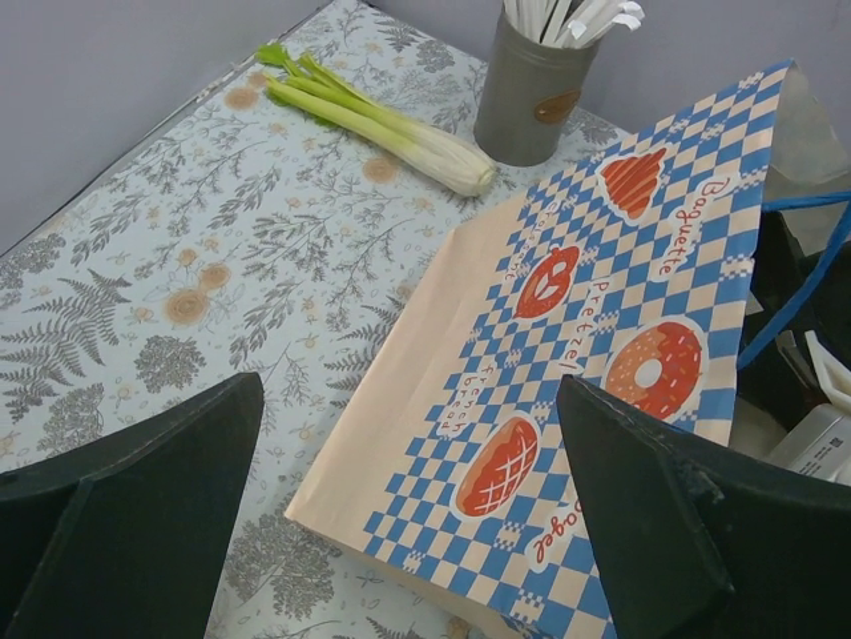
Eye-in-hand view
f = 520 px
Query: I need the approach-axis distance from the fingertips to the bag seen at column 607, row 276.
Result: About 108 mm.
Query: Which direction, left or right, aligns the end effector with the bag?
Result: Right.
